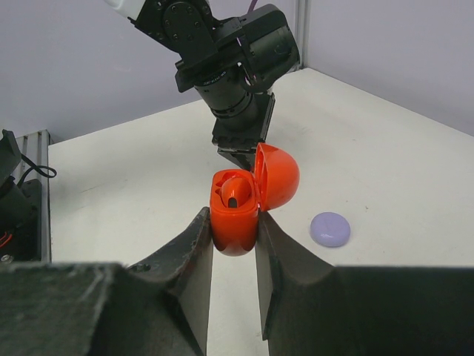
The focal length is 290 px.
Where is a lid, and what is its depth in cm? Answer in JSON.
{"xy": [277, 170], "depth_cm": 11.4}
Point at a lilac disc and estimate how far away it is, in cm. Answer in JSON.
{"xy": [329, 231], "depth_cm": 35.7}
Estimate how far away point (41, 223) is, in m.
0.425
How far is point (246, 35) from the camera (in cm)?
29.1
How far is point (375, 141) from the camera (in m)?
0.527
